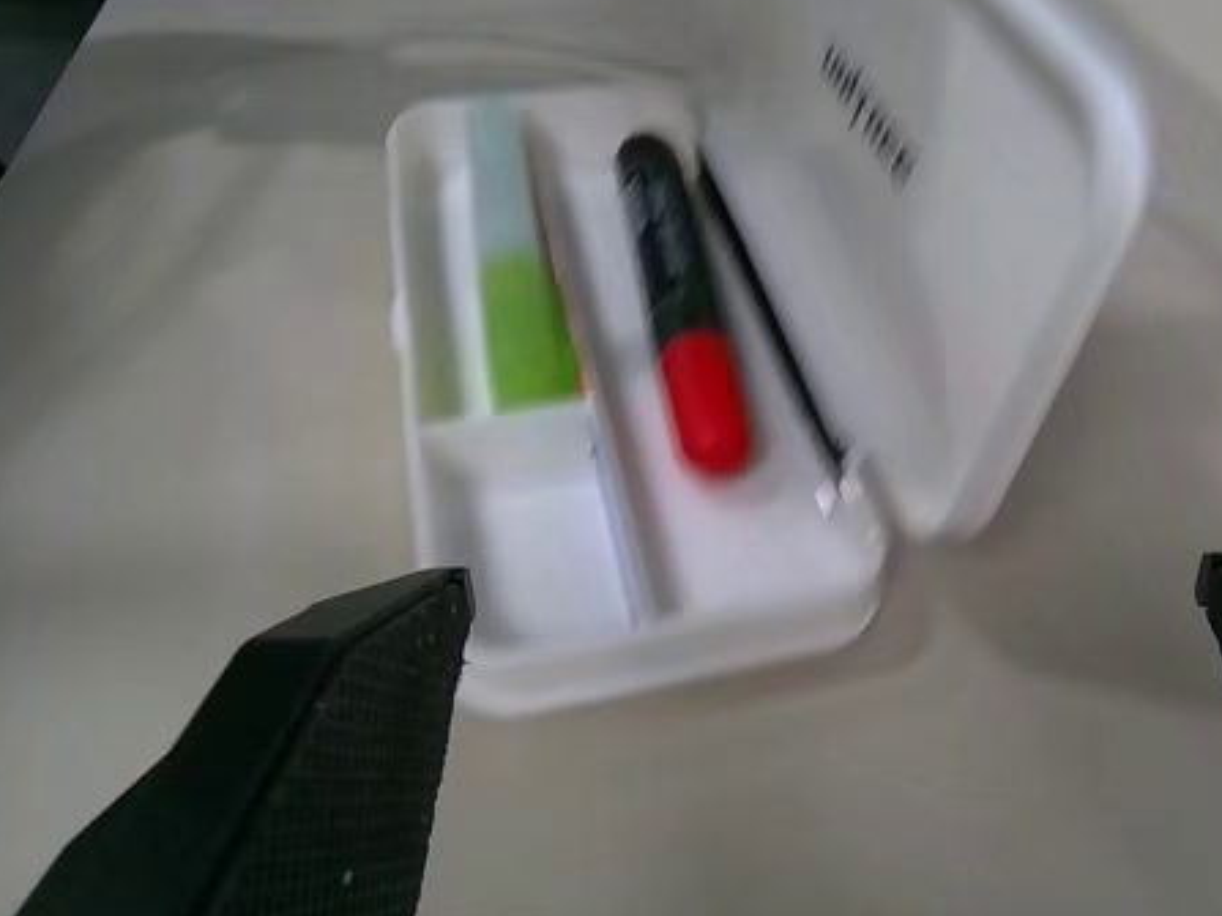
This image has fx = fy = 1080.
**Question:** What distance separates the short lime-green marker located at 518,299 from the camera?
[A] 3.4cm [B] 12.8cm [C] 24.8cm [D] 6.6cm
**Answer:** [C] 24.8cm

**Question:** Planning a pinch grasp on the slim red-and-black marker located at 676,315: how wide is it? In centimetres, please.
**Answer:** 1.7cm

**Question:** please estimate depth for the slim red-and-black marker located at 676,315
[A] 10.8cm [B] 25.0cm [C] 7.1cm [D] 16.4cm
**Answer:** [B] 25.0cm

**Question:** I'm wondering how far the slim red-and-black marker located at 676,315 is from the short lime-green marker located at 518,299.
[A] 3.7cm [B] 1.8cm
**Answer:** [A] 3.7cm

